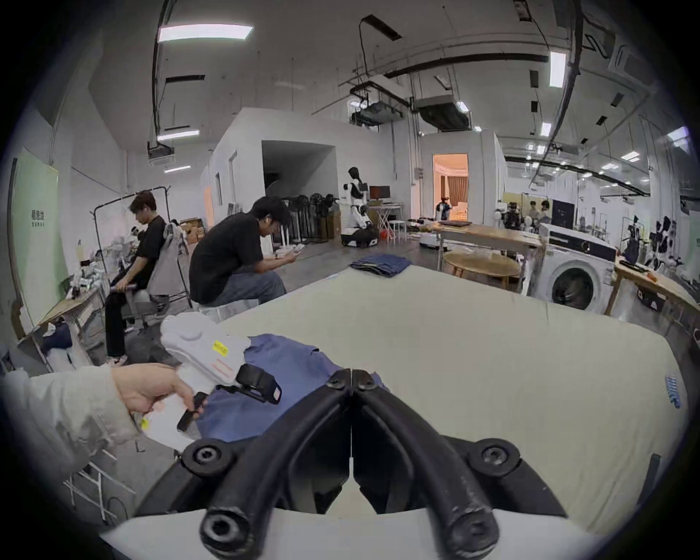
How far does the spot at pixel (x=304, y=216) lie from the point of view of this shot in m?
4.84
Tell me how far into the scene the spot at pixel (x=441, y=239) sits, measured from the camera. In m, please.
1.61
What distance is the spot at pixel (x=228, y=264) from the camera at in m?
1.06
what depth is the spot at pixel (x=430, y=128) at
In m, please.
4.96
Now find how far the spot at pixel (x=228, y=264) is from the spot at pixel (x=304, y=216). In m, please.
4.08
